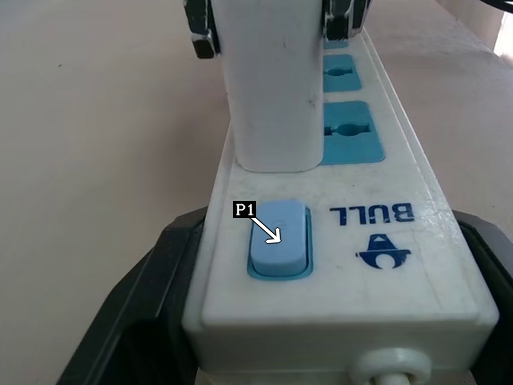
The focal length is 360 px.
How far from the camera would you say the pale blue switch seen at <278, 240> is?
7.0 cm
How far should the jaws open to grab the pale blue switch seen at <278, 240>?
1.2 cm
